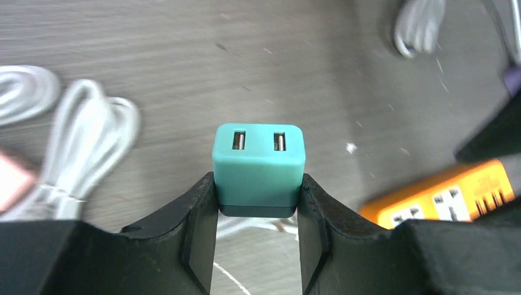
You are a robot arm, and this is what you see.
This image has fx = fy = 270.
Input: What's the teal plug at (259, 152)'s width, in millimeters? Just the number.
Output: 39
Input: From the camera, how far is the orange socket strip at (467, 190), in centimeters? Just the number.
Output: 26.2
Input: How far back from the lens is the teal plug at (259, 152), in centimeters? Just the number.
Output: 11.4
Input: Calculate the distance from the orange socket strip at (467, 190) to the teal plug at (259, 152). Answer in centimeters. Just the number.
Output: 25.8
